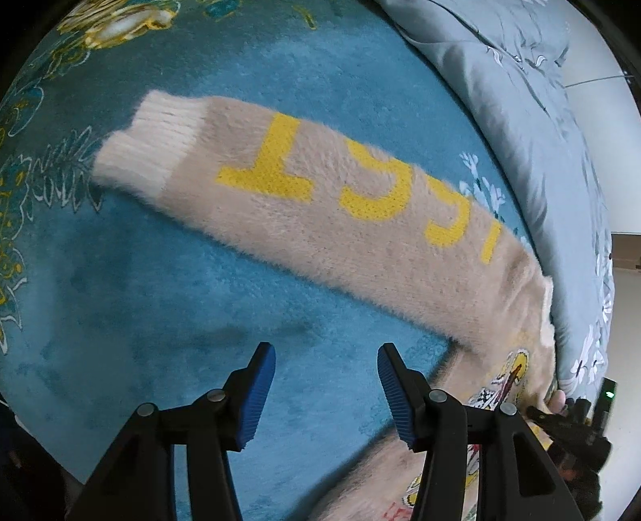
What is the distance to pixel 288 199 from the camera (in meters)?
0.14

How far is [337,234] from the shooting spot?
147mm

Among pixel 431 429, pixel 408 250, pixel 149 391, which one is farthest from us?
pixel 408 250

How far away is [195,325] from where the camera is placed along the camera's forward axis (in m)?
0.12

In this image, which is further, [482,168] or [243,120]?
[482,168]

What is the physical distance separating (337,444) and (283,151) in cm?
20.4

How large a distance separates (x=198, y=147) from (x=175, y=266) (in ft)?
0.23

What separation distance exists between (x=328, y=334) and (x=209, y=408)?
3.66 inches

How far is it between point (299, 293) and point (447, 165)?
17.2 cm

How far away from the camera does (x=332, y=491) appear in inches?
5.83

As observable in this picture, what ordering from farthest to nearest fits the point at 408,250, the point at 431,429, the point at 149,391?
the point at 408,250 → the point at 149,391 → the point at 431,429

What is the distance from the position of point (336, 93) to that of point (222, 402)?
0.649ft

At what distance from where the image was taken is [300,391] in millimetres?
142

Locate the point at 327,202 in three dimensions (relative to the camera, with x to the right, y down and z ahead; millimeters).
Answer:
(4, -34, 145)

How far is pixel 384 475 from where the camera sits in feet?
0.52

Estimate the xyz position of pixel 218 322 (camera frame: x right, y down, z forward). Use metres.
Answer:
(-0.057, 0.034, 0.129)

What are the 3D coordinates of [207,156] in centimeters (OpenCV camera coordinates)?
(-6.4, -6.1, 12.4)

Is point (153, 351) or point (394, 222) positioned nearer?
point (153, 351)

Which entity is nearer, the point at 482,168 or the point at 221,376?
the point at 221,376

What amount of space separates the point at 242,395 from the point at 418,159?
7.77 inches

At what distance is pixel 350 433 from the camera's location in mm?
153

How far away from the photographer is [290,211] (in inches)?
5.45

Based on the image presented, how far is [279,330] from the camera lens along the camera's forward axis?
5.49 inches
